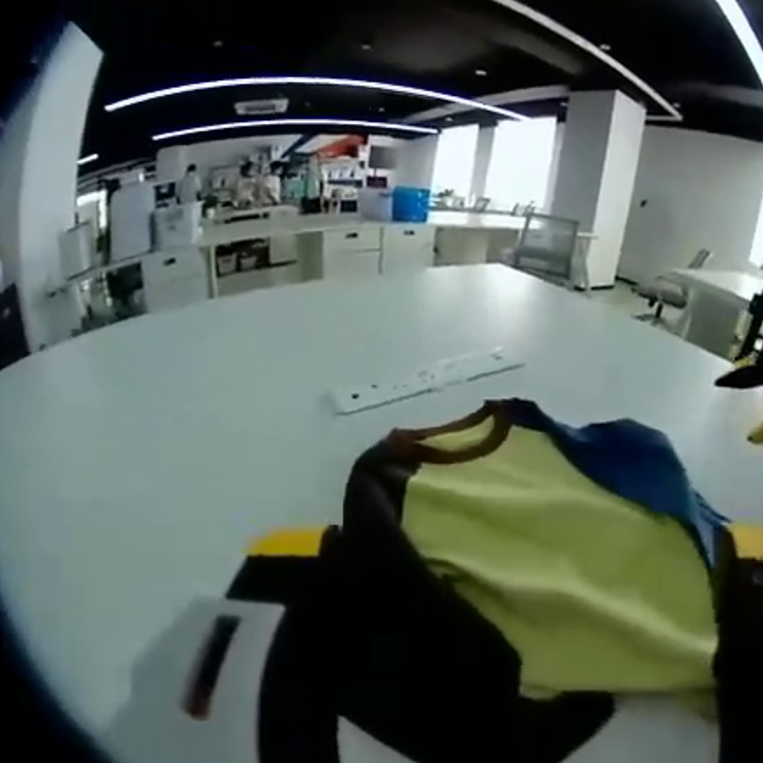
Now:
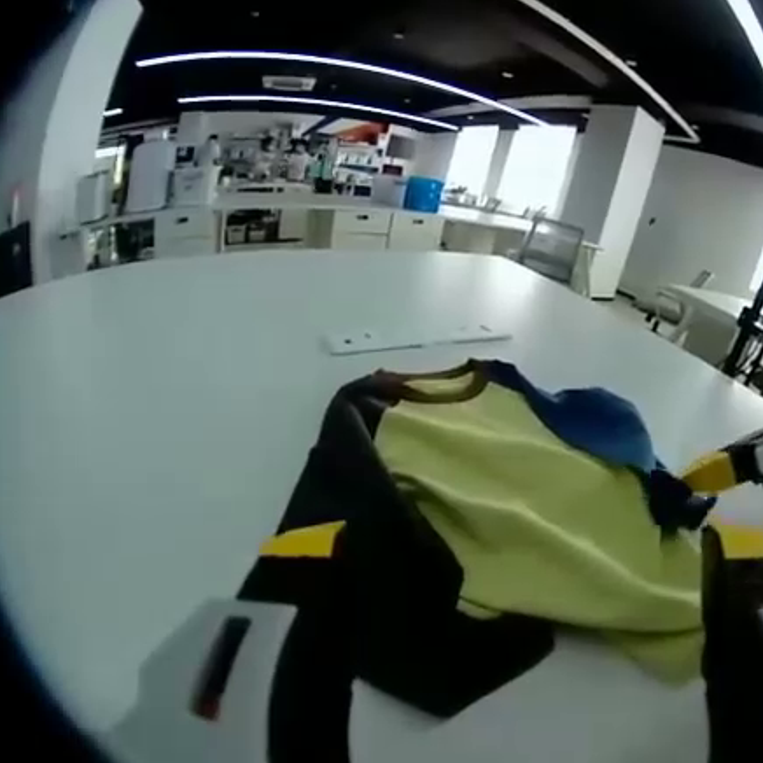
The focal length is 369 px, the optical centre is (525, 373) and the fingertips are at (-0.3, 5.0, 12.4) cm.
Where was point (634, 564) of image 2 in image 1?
[686, 621]
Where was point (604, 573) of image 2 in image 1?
[662, 642]
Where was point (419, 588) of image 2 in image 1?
[477, 681]
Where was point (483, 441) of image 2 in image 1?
[516, 503]
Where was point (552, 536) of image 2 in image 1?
[606, 611]
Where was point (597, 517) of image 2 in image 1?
[646, 574]
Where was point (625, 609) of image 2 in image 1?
[684, 674]
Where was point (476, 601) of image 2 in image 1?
[538, 685]
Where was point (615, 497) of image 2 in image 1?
[660, 546]
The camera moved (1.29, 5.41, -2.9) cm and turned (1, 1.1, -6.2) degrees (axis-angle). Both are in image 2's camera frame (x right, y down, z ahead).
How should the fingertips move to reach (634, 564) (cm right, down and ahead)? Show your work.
In image 1: (686, 621)
Lens distortion: too large to triangulate
Depth by eye ≈ 23.7 cm
Right of the camera ≈ 8.0 cm
Down from the camera ≈ 14.1 cm
From the fingertips = (right, down, depth) − fingertips = (8.0, 14.1, 23.7) − (-0.3, 5.0, 12.4) = (8.3, 9.1, 11.3) cm
Is that point where the fingertips would close? no
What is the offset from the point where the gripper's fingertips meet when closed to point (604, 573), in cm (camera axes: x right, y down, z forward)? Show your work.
In image 1: (662, 642)
Lens distortion: too large to triangulate
Depth by eye ≈ 19.5 cm
Right of the camera ≈ 4.8 cm
Down from the camera ≈ 12.0 cm
From the fingertips = (right, down, depth) − fingertips = (4.8, 12.0, 19.5) − (-0.3, 5.0, 12.4) = (5.1, 7.0, 7.1) cm
Is that point where the fingertips would close? no
